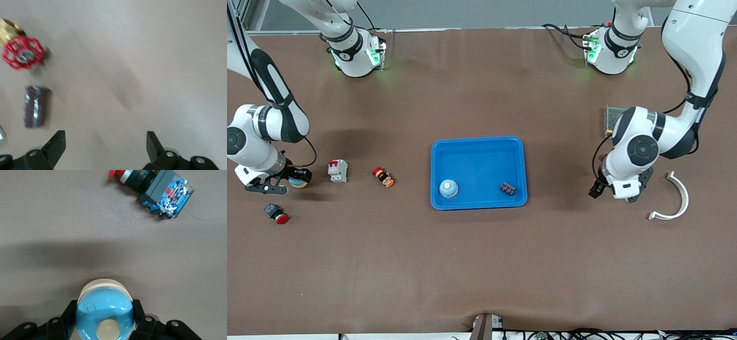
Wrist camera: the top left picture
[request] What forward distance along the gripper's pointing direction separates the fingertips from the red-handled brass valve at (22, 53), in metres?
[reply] 0.021 m
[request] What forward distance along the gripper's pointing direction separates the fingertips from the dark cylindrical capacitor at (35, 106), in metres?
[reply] 0.042 m
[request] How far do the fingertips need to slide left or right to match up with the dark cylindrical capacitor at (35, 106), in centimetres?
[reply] 10.8 cm left
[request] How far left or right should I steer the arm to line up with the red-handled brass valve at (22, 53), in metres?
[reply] 0.108 m left
